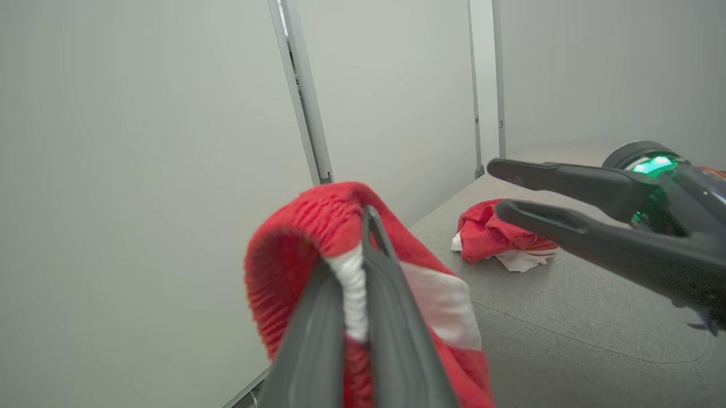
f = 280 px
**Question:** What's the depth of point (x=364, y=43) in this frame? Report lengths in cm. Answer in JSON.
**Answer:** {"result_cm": 85.3}

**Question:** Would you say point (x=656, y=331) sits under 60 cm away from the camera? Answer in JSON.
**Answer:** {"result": true}

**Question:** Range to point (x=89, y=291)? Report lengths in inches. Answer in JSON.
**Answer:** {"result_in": 17.9}

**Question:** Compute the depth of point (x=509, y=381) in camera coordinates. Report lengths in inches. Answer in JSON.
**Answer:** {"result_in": 16.2}

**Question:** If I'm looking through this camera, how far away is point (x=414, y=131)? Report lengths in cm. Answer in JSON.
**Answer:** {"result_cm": 109.0}

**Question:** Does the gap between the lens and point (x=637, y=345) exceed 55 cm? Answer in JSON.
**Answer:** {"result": false}

